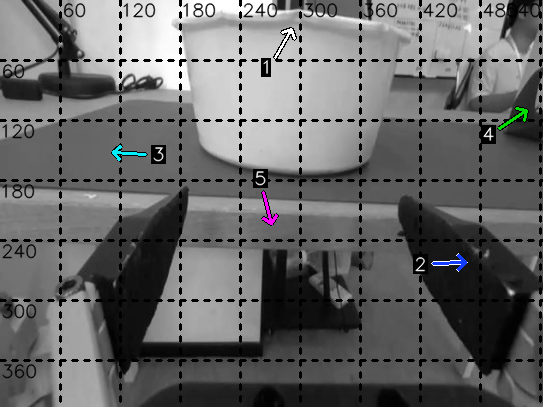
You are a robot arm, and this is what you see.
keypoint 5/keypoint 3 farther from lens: Keypoint 3
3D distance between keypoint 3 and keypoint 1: 20.0 cm
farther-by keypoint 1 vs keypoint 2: 10.7 cm
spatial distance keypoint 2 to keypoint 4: 57.0 cm
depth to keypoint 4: 48.3 cm
